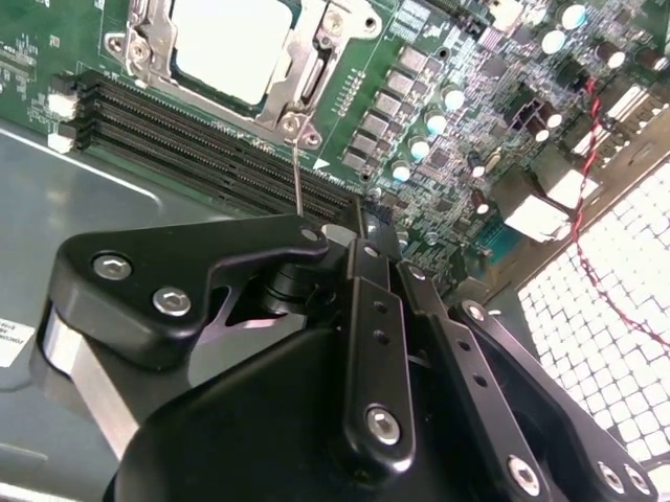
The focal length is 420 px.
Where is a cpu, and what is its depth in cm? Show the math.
Position in the image: (231, 42)
Edge pixels: (173, 21), (279, 57)
Size in the image = sqrt((279 - 173)^2 + (57 - 21)^2) = 112 px
Physical size ≈ 4.4 cm
Distance from the camera = focal length * physical size / size in the image = 420 * 4.4 / 112 = 16.5 cm
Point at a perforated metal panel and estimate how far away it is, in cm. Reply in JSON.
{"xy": [617, 282], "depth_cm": 15.1}
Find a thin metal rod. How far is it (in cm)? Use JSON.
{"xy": [297, 184], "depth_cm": 21.0}
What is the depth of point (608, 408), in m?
0.135
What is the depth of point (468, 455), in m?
0.071
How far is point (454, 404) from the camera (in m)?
0.079
